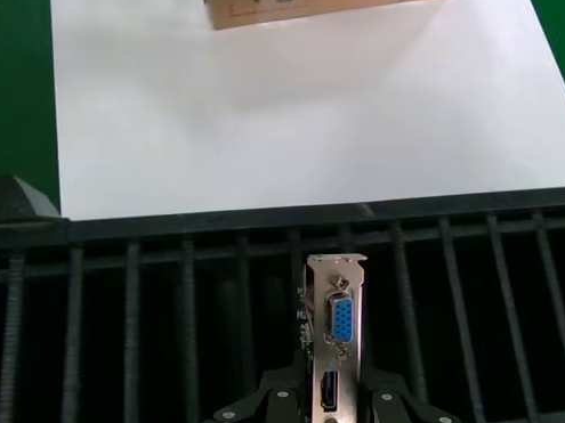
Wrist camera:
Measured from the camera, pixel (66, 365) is 28.7 cm away.
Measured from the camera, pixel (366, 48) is 53.3 cm away.
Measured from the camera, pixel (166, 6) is 53.5 cm away.
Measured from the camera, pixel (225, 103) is 50.4 cm away.
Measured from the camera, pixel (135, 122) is 49.3 cm away.
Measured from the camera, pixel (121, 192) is 47.2 cm away.
